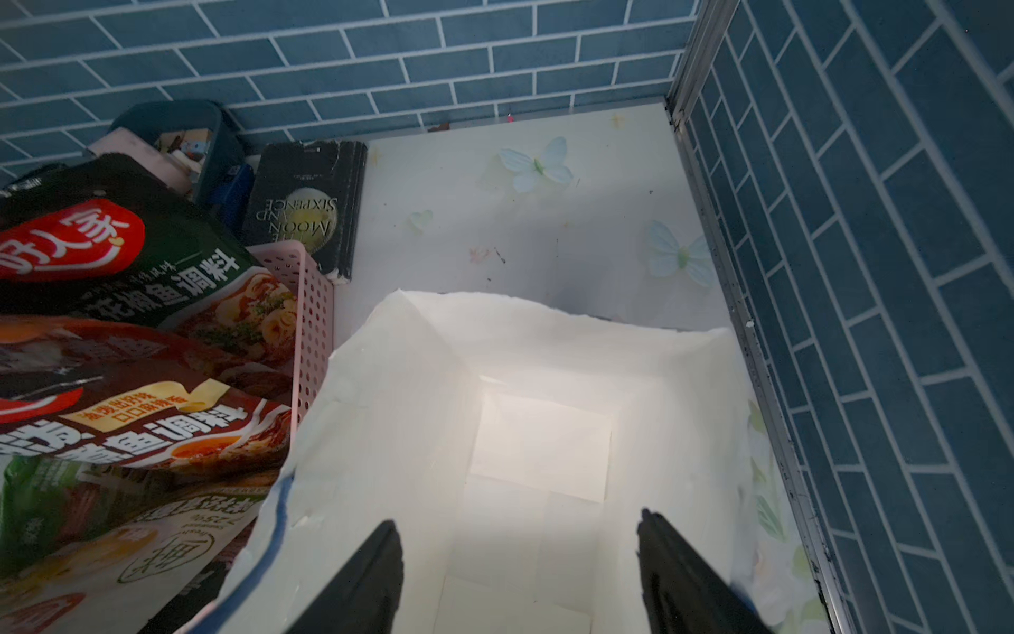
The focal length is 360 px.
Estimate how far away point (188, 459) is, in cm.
32.5
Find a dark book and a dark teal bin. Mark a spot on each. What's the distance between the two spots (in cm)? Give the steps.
Dark book: pixel (308, 186), depth ≈ 52.0 cm
Dark teal bin: pixel (156, 117), depth ≈ 53.4 cm
Gap across the image ≈ 25.8 cm
Depth gap = 53.4 − 52.0 = 1.4 cm
Distance = √(gap across the image² + depth gap²) = √(25.8² + 1.4²) = 25.8 cm
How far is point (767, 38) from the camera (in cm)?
41.8
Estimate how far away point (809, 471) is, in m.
0.420
